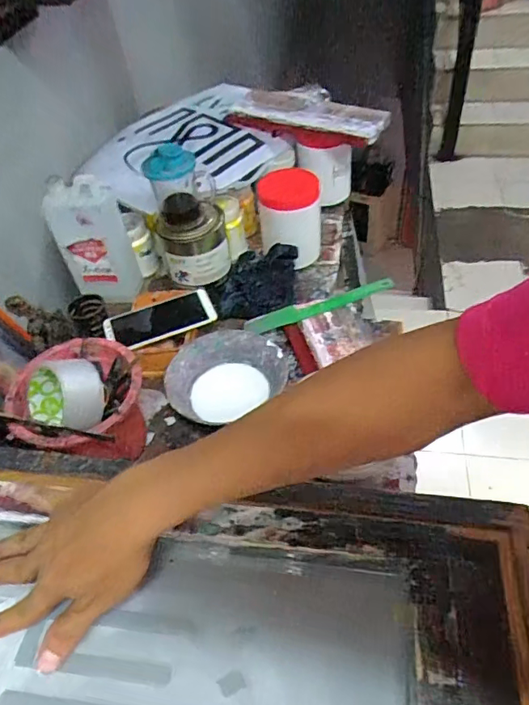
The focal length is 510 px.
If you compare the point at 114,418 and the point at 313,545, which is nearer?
the point at 313,545

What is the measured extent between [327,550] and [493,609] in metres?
0.126

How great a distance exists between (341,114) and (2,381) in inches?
27.60

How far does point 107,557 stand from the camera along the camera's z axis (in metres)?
0.345

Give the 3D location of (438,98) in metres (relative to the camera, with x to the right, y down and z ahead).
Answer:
(0.801, -1.174, 2.360)

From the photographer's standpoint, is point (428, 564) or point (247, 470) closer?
point (247, 470)

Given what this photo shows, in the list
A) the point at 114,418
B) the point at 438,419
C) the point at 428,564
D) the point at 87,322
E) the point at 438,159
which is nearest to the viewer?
the point at 438,419

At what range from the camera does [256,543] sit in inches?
15.75

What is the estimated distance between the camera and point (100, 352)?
0.648 metres

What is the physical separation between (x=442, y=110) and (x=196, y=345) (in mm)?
2177

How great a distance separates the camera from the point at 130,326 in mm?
930

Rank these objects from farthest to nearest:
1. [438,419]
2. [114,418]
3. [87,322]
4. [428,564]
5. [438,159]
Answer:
[438,159], [87,322], [114,418], [428,564], [438,419]

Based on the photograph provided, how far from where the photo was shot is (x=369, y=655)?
0.353 m

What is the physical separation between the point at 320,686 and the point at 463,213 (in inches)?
90.46

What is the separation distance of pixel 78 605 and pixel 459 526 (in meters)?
0.301

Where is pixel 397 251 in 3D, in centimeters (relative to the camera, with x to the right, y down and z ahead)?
(70.0, -53.4, 269.2)

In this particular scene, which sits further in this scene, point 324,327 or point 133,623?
point 324,327

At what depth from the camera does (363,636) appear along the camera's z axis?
0.362 metres

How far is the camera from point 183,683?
362mm

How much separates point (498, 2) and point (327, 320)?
2.200 meters

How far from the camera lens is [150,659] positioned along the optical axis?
373 millimetres

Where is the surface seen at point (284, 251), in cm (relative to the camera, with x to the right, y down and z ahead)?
(3.3, -16.6, 84.3)

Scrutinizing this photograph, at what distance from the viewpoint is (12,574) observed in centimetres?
40.0
